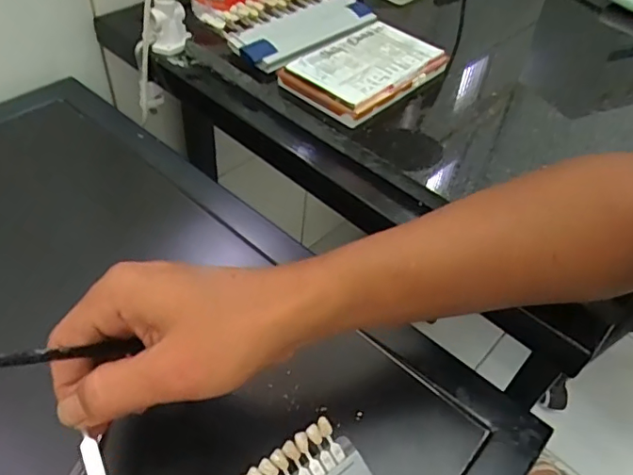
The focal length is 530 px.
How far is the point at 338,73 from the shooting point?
0.490 meters

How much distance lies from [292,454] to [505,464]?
14.5 centimetres

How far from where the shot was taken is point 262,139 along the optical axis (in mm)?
488

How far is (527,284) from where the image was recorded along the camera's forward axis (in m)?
0.322

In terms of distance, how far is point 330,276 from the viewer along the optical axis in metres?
0.279

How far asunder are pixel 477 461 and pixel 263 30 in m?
0.446

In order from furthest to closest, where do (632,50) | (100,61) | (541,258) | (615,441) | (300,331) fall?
(632,50)
(615,441)
(100,61)
(541,258)
(300,331)

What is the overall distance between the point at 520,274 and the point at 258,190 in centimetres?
62.4

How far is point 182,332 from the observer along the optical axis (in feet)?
0.822

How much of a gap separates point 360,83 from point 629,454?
3.515 feet

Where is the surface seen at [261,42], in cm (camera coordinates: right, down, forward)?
(-5.5, -19.3, 52.7)

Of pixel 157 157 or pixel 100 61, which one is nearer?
pixel 157 157

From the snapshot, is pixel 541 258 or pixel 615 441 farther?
pixel 615 441

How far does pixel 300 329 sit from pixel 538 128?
33.6 centimetres

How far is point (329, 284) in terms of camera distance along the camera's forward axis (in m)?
0.278

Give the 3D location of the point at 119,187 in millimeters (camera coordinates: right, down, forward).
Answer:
(-203, -52, 546)

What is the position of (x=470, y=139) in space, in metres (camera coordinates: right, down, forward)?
(0.138, -0.088, 0.475)

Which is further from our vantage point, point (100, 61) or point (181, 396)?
point (100, 61)

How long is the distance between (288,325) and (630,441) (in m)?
1.182

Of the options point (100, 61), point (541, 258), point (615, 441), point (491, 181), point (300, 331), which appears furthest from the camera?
point (615, 441)

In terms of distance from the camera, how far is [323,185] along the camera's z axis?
18.17 inches

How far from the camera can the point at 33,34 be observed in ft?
1.960

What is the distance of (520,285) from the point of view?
0.321m
